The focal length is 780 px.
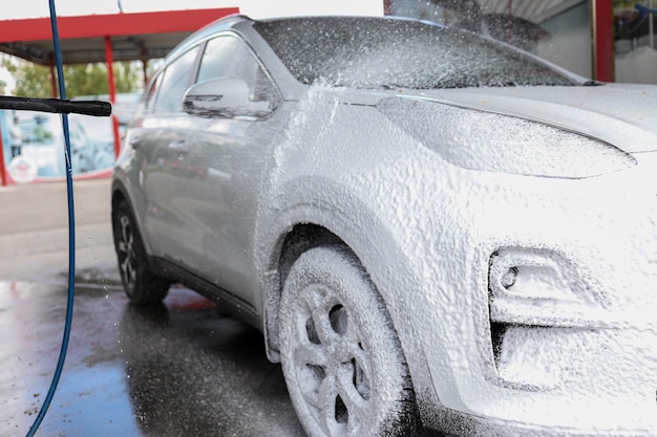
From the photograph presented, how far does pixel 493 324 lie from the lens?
6.23 ft

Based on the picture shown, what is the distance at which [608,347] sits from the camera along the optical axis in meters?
1.80

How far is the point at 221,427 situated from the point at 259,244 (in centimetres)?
75

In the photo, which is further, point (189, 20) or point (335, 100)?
point (189, 20)

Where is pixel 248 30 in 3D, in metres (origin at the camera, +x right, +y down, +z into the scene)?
(-0.35, -0.82, 3.38)

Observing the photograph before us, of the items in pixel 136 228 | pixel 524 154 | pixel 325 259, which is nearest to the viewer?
pixel 524 154

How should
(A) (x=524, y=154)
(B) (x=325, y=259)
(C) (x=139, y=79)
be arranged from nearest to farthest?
(A) (x=524, y=154) < (B) (x=325, y=259) < (C) (x=139, y=79)

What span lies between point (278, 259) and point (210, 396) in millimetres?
903

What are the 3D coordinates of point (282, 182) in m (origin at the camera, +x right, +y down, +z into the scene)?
(-0.16, -0.12, 2.64)

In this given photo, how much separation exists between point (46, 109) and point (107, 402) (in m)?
1.67

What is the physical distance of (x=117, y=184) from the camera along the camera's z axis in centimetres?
477

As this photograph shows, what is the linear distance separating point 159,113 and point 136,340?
1237 mm

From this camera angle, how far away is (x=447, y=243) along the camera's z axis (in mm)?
1930

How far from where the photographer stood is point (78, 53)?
18891 mm

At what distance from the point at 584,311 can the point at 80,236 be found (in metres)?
8.11

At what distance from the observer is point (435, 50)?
10.7 feet

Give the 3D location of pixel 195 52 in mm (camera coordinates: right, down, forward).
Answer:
(-683, -853, 3994)

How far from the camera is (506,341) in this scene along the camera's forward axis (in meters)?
1.90

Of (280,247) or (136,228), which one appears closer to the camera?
(280,247)

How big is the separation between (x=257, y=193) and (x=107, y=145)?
18310 mm

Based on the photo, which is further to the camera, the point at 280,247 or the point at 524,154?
the point at 280,247

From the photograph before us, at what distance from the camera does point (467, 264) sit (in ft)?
6.21

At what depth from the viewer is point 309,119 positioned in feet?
8.70
